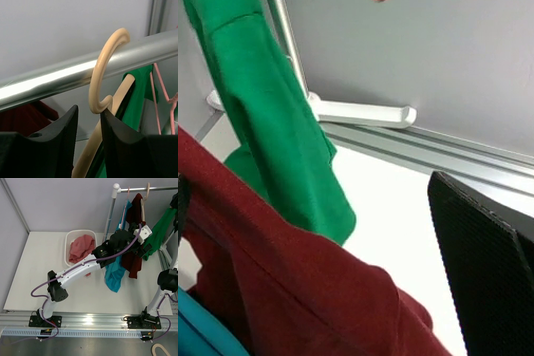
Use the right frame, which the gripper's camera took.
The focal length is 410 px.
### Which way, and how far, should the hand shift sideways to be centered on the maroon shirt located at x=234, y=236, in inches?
left: 1.0 in

